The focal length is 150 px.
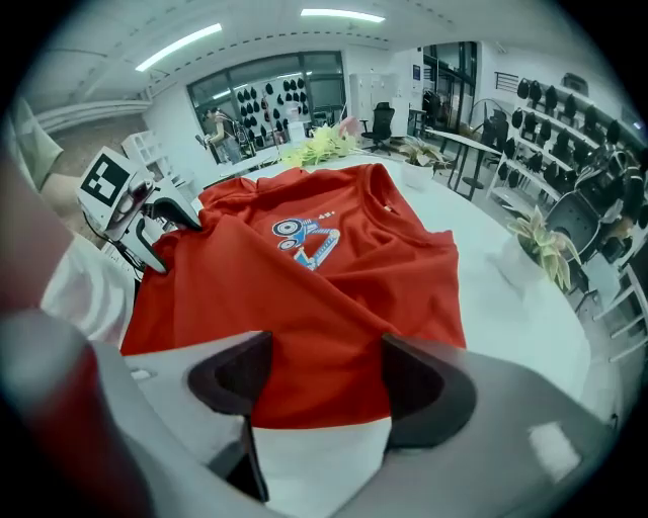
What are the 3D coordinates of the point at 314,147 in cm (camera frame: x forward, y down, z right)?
(33.9, -28.6, -2.2)

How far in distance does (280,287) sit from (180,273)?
17.0cm

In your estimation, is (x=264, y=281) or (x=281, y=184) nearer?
(x=264, y=281)

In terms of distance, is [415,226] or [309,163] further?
[309,163]

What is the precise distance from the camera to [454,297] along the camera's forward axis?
10.7 cm

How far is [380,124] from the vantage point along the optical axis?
253.2 centimetres

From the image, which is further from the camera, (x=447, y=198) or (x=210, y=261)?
(x=447, y=198)

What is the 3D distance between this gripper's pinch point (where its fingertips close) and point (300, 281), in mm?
38

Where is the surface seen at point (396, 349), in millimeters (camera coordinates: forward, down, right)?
(63, 43, 35)

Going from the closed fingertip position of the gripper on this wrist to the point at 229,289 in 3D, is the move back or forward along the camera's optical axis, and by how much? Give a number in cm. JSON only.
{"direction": "forward", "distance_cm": 2.5}

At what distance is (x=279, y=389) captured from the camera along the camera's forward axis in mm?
79

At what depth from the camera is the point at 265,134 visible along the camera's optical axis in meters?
2.96

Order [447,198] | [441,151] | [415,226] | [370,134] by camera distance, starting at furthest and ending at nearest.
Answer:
[370,134] → [441,151] → [447,198] → [415,226]

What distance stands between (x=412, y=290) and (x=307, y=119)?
4513 millimetres

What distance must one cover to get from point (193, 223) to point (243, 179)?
0.16 m

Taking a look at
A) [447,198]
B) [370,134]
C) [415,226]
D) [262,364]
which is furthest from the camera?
[370,134]

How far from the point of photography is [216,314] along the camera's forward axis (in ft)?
0.35

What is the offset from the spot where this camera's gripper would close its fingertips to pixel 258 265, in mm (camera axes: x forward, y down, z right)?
(38, -47, -57)

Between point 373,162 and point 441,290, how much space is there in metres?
0.36

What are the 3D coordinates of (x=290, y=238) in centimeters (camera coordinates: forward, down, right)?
(18.3, -2.6, -4.0)

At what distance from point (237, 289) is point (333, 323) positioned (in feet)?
0.32

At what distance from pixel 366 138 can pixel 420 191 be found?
373.2 cm

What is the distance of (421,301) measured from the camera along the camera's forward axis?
0.11 metres

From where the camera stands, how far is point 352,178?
253 millimetres

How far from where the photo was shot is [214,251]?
17.2 centimetres

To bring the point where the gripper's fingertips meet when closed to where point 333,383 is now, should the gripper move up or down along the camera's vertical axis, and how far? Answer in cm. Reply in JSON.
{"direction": "down", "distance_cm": 2.2}

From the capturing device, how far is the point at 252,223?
22.1 cm
